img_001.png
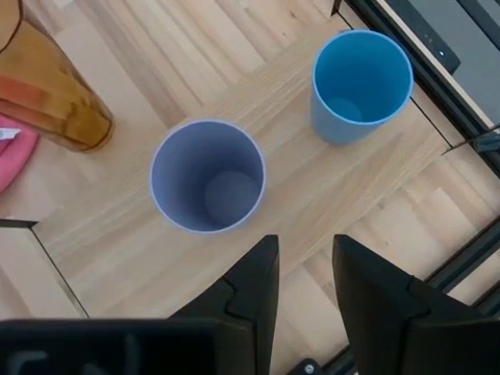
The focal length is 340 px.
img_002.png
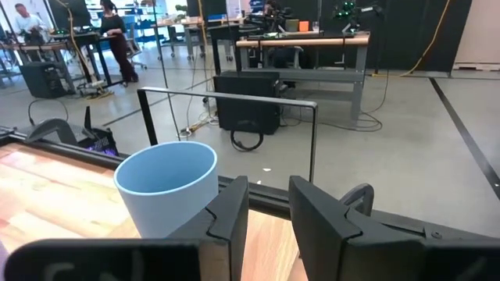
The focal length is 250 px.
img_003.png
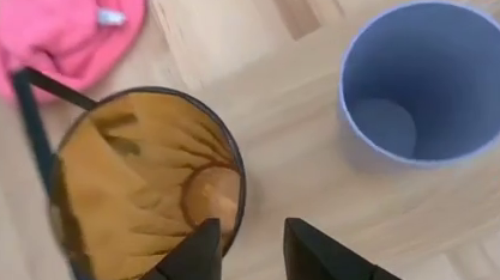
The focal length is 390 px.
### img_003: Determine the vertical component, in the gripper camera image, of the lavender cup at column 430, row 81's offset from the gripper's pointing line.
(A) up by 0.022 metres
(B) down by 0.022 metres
A

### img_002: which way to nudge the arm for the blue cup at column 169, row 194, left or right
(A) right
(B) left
B

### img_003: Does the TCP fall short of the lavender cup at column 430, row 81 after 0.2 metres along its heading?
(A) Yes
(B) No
B

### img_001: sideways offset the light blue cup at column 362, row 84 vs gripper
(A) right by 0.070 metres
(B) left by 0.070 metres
A

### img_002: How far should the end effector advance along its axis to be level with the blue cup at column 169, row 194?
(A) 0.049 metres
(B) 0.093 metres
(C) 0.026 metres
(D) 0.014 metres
A

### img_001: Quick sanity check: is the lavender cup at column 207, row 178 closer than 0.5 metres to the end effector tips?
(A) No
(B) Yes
B

